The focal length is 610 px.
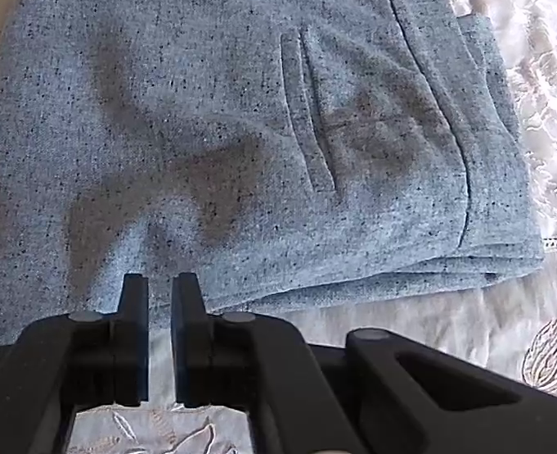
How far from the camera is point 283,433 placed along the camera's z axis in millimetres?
71

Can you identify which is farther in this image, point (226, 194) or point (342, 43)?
point (342, 43)

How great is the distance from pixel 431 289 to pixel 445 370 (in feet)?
0.875

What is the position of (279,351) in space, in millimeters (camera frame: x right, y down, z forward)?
(1, 20, 97)

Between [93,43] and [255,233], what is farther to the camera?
[93,43]

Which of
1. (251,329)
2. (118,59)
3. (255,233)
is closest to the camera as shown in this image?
(251,329)

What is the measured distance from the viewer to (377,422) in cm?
8.7

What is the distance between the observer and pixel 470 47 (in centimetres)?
39.7

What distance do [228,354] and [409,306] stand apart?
0.263 meters

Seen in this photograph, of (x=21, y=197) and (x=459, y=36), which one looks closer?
(x=21, y=197)

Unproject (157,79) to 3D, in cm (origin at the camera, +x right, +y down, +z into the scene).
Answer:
(-6.7, -8.2, 32.7)

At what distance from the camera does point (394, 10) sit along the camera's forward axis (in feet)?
1.194

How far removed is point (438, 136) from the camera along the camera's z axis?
0.317 m

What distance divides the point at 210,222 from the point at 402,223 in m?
0.096

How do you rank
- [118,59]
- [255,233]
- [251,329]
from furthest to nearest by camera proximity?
[118,59]
[255,233]
[251,329]

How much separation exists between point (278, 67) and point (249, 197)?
3.48 inches

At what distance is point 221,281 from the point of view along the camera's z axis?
0.299 meters

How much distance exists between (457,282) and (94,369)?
0.958ft

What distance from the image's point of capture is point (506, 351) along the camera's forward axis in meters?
0.348

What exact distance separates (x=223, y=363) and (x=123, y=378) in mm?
18

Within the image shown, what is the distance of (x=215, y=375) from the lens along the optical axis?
103mm

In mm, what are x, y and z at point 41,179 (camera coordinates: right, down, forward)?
(-126, -24, 306)

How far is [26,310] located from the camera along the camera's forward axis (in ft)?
0.952
